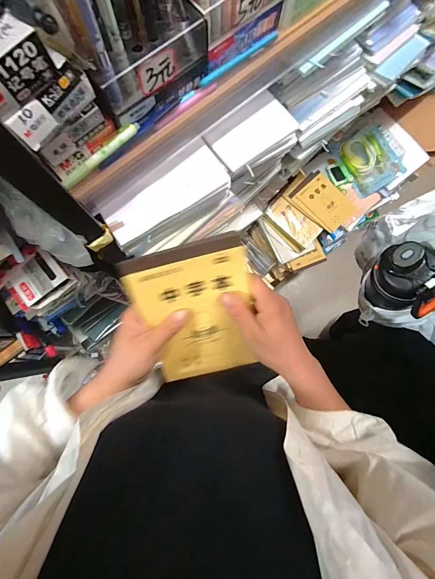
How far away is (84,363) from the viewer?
16.40 inches

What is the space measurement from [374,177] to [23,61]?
3.225 ft

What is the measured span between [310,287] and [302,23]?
4.035 ft

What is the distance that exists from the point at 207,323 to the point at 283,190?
2.328 feet

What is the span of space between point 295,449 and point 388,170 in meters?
0.96

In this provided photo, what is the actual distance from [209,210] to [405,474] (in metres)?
0.41

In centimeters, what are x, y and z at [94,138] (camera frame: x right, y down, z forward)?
(-14.0, -17.2, 32.7)

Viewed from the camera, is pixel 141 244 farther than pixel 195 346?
Yes

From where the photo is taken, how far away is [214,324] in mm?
351

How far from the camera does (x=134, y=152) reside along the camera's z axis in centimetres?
36.3

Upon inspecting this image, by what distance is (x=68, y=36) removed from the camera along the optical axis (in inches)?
10.01

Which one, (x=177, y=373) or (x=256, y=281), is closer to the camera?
(x=256, y=281)

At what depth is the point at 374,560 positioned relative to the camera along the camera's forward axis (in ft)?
0.51

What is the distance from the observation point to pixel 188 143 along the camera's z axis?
0.41 metres

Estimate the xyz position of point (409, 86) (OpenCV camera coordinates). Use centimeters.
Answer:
(46.7, -49.4, 69.7)

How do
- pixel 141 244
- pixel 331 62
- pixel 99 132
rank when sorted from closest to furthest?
pixel 99 132 → pixel 141 244 → pixel 331 62

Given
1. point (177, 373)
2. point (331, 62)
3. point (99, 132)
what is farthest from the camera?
point (331, 62)

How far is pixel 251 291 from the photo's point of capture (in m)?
0.33

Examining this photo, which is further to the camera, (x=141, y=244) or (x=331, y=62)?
(x=331, y=62)

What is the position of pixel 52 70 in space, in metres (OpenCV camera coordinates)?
(-0.135, -0.179, 0.234)

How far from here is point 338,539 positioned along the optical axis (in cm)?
16.7

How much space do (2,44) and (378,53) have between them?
656 millimetres

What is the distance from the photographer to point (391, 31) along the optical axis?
560 mm
